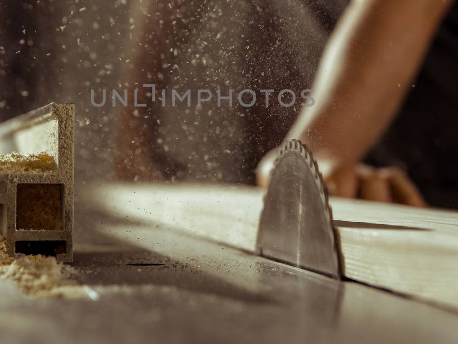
* **the circular saw blade camera distance:** 632 mm
